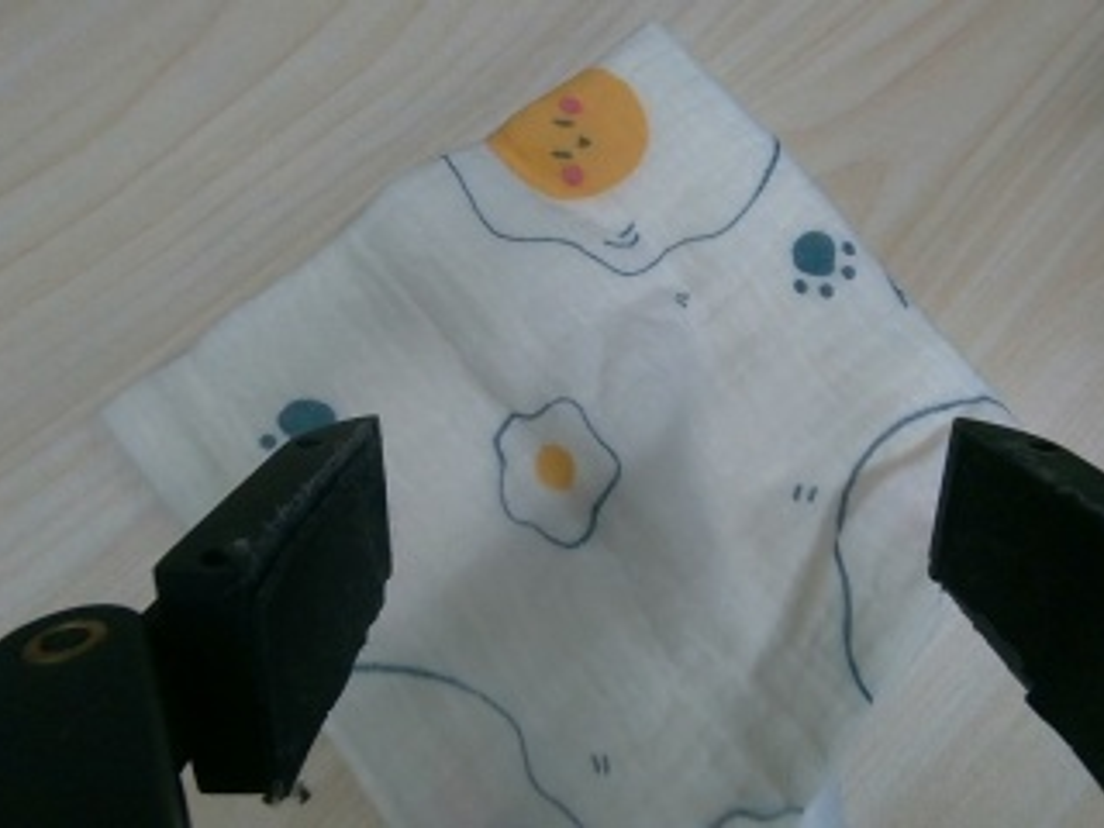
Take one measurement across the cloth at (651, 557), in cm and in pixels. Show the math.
Real size ≈ 15.5 cm
Edges: (376, 202), (826, 783)
Size in pixels = √((826 − 376)² + (783 − 202)²) = 735 px
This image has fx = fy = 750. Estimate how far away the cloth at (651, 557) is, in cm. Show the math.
Distance from the camera = focal length × real size / size in pixels = 750 × 15.5 / 735 = 15.8 cm
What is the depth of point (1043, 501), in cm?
8.0
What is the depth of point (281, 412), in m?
0.149
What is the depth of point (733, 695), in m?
0.159
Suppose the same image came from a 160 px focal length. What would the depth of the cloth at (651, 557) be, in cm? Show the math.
Distance from the camera = focal length × real size / size in pixels = 160 × 15.5 / 735 = 3.4 cm
